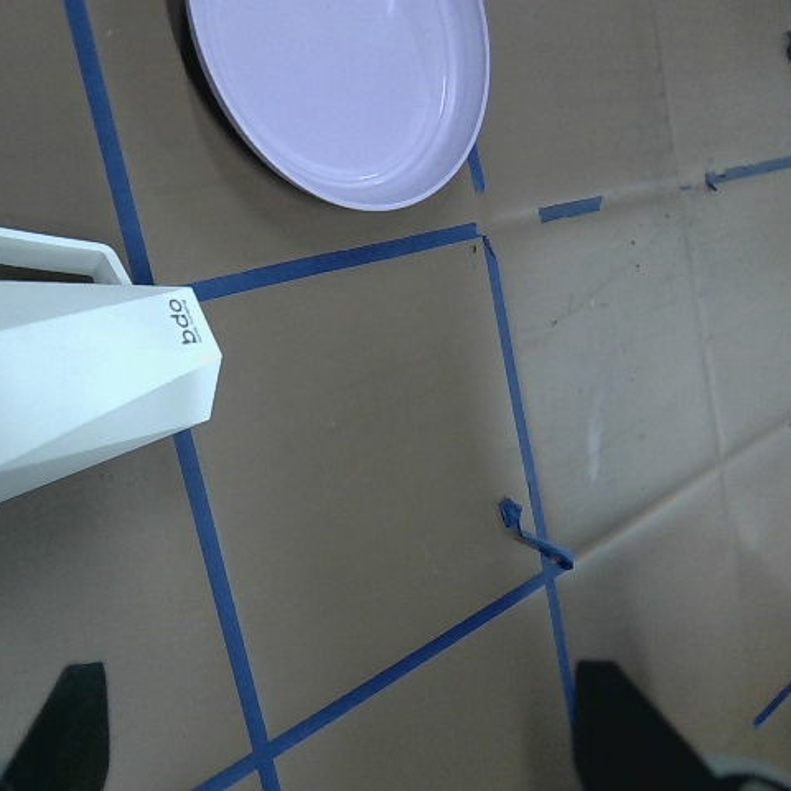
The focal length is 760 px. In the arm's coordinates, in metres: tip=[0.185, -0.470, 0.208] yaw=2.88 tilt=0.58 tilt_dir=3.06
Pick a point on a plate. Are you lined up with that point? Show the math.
Plate: pixel (355, 94)
Where the gripper would land: (53, 528)
Offset right in the picture ~ 0.169 m
Offset up in the picture ~ 0.225 m
Picture right, in the arm's axes = (cos(yaw), sin(yaw)) = (cos(2.88), sin(2.88)) = (-0.966, 0.259)
Picture up, in the arm's axes = (-sin(yaw), cos(yaw)) = (-0.259, -0.966)
Move = offset right * picture right + offset up * picture up = 0.169 * (-0.966, 0.259) + 0.225 * (-0.259, -0.966) = (-0.222, -0.174) m
Target = tip + move = (0.185, -0.470) + (-0.222, -0.174) = (-0.037, -0.644) m
Length of the move = sqrt((-0.222)**2 + (-0.174)**2) = 0.282 m
Lined up (within 0.02 m)? 0.282 >= 0.02, so no
